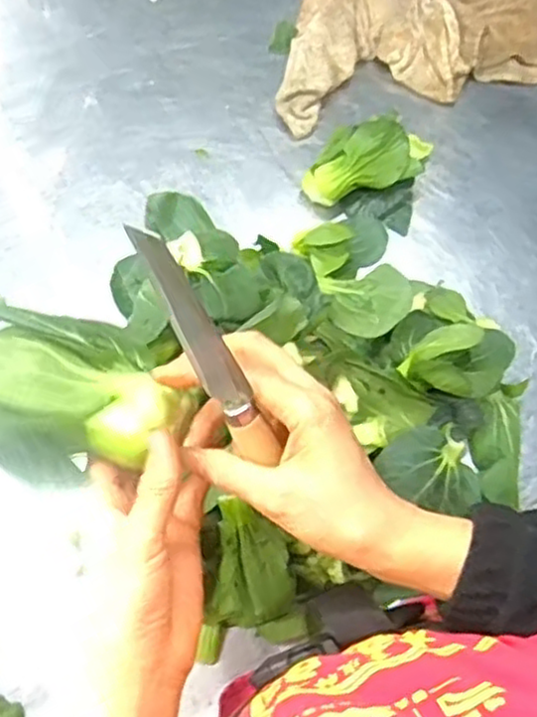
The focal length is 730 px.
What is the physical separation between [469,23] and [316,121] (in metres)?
0.177

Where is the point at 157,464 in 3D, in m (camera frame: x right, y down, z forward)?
(-0.059, 0.056, 0.384)

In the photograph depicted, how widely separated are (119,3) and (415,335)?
46.6 centimetres

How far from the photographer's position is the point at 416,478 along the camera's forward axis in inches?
21.78

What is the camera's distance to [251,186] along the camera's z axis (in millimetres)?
710

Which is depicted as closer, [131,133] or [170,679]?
[170,679]

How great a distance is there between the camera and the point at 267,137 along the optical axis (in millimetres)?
721

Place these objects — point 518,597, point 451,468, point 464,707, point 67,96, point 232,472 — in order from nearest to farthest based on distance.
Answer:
point 464,707 < point 518,597 < point 232,472 < point 451,468 < point 67,96

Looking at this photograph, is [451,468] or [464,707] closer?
[464,707]

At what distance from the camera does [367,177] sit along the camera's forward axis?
664mm

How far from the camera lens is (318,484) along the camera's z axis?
1.230ft

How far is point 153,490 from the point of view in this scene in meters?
0.381

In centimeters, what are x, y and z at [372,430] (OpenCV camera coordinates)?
(8.3, 5.8, 58.6)

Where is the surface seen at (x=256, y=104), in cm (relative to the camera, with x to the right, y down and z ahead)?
(-1.2, -24.5, 73.1)

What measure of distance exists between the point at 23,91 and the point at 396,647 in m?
0.642

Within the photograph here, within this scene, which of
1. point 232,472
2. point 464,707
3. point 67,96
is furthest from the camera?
point 67,96

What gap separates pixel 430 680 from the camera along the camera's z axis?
30.1cm

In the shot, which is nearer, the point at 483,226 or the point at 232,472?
the point at 232,472

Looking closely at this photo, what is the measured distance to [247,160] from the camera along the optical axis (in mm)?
716

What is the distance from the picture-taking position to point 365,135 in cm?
66.7

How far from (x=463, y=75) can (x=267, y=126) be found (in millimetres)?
194

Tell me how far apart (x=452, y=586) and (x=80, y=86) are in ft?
1.982

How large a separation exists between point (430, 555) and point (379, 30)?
548 mm
